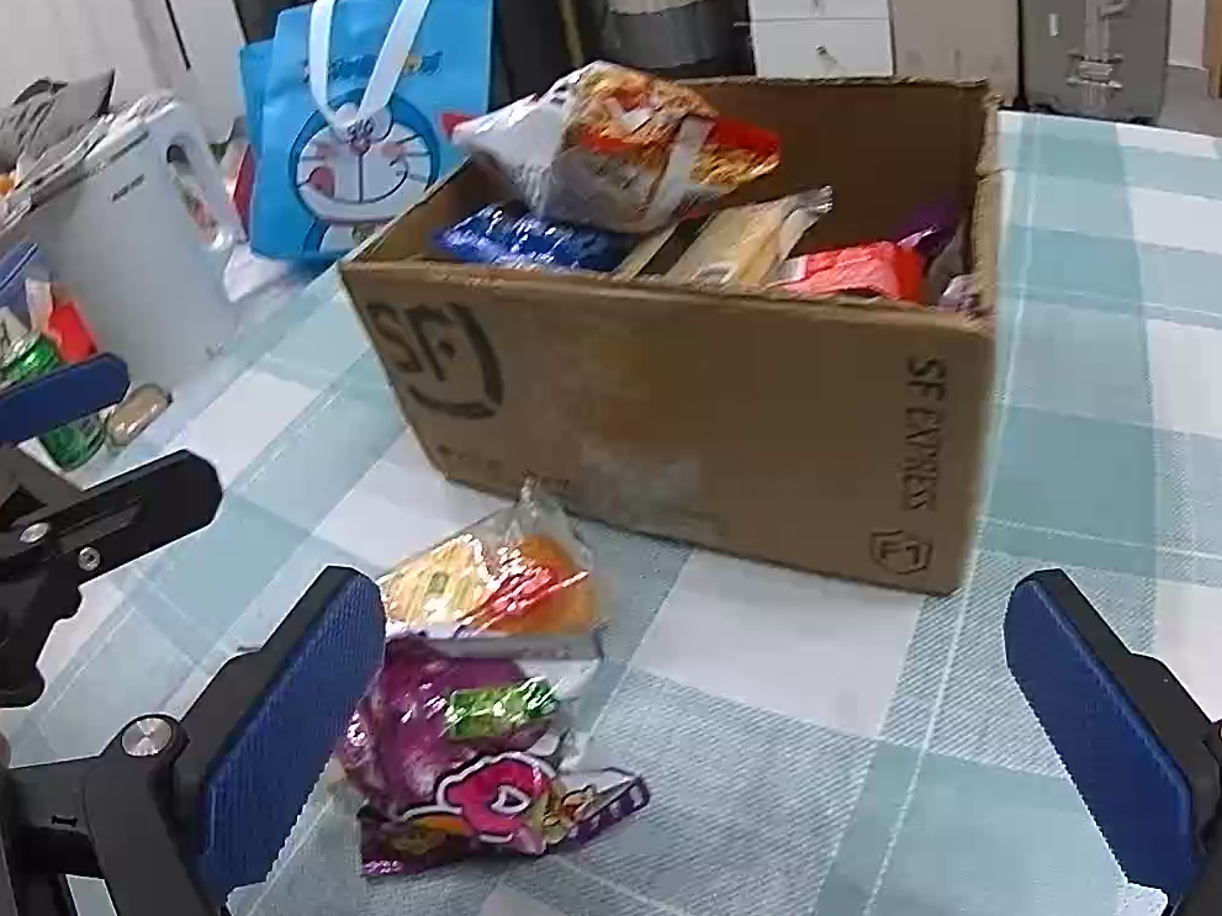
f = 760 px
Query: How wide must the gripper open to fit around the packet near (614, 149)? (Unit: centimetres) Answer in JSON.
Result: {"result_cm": 5.5}
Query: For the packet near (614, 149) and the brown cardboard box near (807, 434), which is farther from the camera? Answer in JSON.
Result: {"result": "packet"}
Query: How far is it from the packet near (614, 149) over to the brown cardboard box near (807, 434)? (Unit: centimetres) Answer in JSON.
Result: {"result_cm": 11.0}
